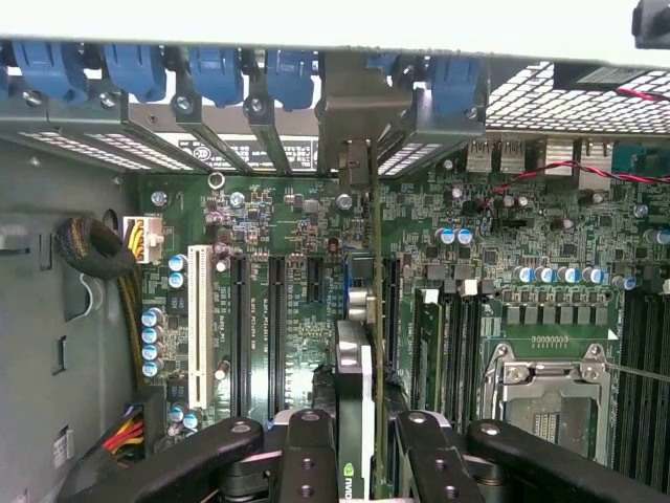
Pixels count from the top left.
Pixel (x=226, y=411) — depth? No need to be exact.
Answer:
9 inches
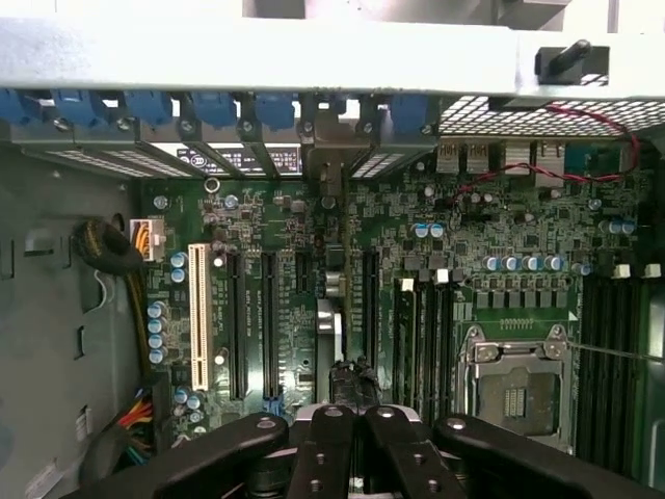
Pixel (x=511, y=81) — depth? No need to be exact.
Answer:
4 inches
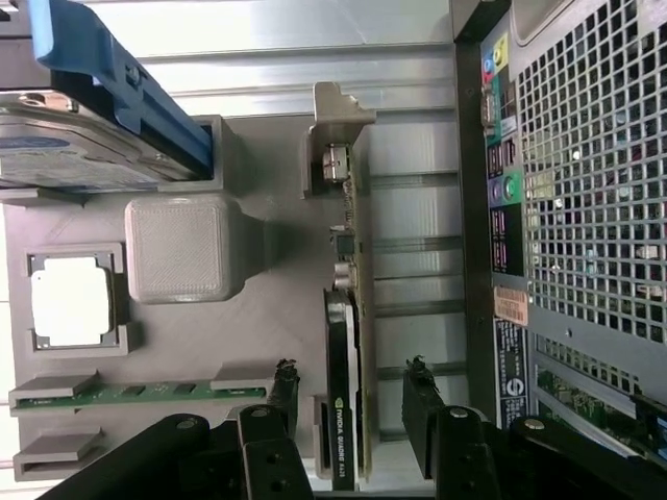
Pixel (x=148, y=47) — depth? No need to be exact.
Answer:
10 inches
